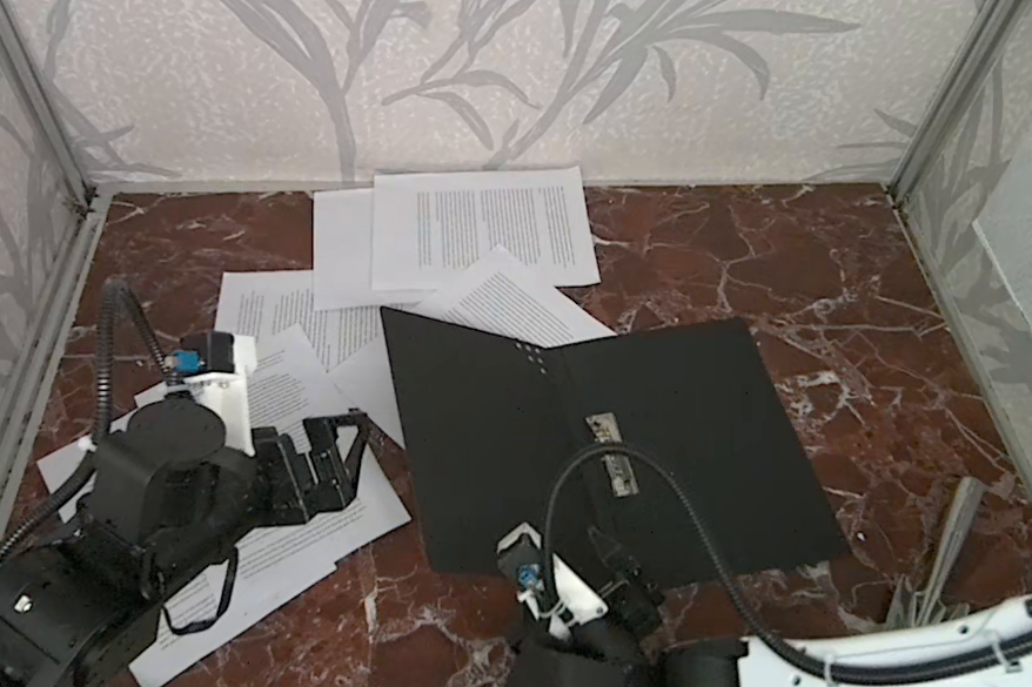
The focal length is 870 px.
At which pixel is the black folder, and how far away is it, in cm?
(672, 440), 99.6 cm
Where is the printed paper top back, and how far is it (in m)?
(430, 228), 1.191 m
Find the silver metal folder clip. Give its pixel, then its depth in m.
(602, 424), 0.995 m
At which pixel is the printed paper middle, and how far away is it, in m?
(253, 307), 1.105 m
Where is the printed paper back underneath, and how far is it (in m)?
(343, 223), 1.189 m
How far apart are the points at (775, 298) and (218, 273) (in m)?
0.729
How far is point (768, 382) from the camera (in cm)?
104.5
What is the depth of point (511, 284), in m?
1.123
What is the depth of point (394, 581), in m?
0.885
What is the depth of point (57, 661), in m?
0.451
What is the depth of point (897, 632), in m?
0.510
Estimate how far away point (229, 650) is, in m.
0.842
